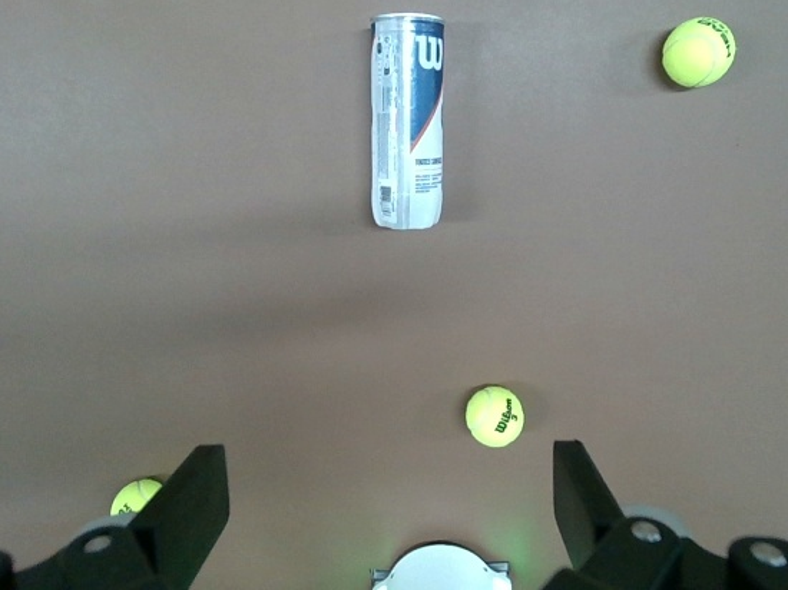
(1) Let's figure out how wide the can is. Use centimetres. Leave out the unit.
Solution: 6.9
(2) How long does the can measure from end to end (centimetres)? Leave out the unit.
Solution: 20.7
